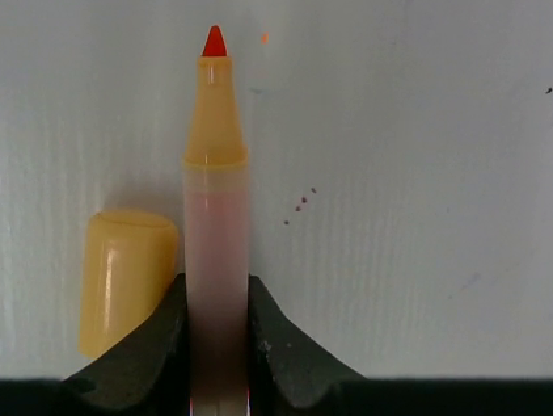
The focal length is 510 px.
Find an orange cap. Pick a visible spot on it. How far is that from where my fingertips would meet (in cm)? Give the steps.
Where the fingertips would meet: at (217, 288), depth ≈ 14.9 cm
Orange cap: at (131, 244), depth ≈ 12.8 cm
Forward = object depth - fingertip depth = 12.8 - 14.9 = -2.1 cm
Right of the fingertips ≈ -2.1 cm
Down from the fingertips ≈ -1.4 cm
Total distance = √(forward² + right² + down²) = √((-2.1)² + (-2.1)² + (-1.4)²) = 3.3 cm
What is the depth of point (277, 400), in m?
0.07
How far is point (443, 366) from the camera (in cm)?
17.9
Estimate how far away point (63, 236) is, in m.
0.14
